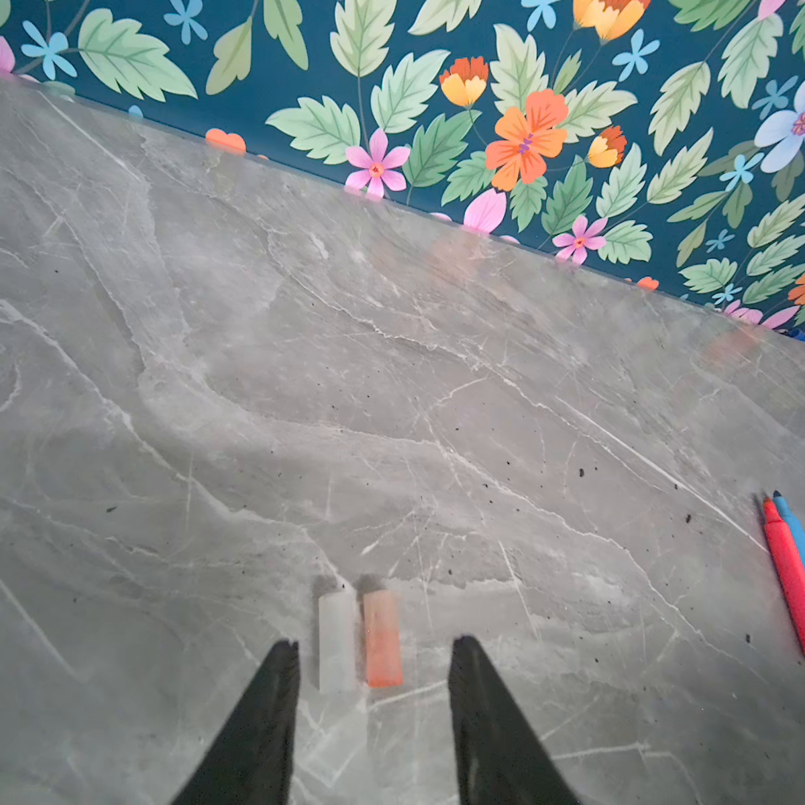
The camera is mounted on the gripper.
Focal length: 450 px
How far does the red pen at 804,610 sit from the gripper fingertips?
38.7cm
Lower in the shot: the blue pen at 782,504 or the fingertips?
the fingertips
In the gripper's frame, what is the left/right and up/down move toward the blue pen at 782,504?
right by 34.4cm, down by 14.9cm
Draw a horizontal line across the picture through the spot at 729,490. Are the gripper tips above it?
no
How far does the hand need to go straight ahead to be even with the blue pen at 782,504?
23.8cm
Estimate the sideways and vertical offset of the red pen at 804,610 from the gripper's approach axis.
right by 30.6cm, down by 17.5cm
